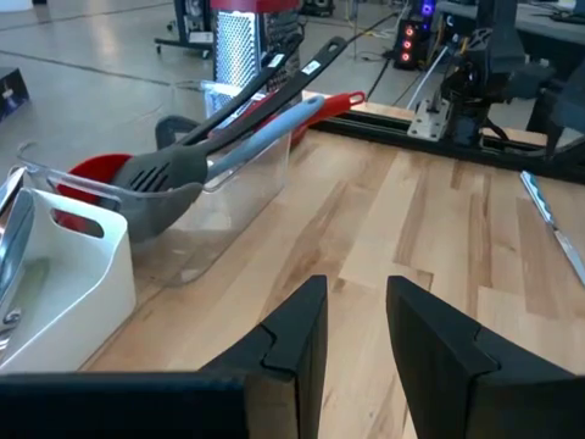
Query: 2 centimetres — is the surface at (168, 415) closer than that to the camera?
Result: no
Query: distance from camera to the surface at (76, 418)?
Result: about 3.8 centimetres
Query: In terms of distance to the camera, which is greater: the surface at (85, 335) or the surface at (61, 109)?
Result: the surface at (61, 109)
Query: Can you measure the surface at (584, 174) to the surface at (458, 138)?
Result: about 18.3 centimetres
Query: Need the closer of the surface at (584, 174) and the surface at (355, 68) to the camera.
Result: the surface at (584, 174)
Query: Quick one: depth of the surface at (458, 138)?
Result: about 58.1 centimetres
